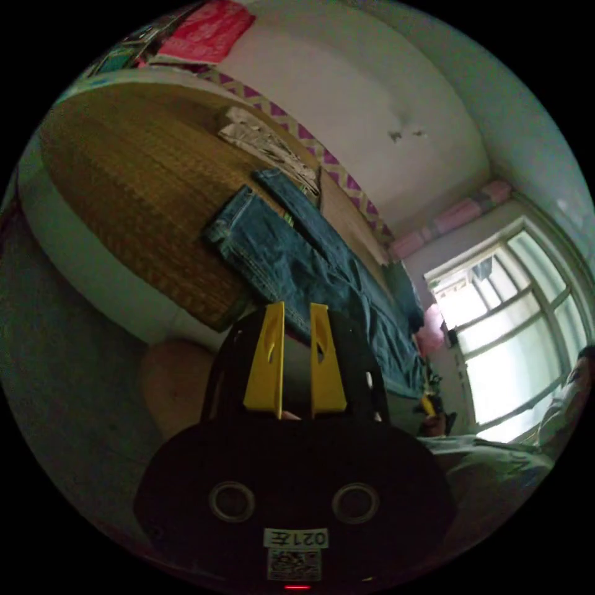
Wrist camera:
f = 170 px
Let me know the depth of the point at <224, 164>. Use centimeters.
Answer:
24.7 cm
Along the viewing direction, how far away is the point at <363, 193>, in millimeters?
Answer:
1764 mm
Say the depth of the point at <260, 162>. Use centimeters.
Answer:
37.2 cm
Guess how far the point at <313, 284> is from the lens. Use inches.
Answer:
11.5 in
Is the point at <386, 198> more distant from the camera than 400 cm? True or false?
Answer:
false
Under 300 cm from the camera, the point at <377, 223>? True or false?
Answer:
true
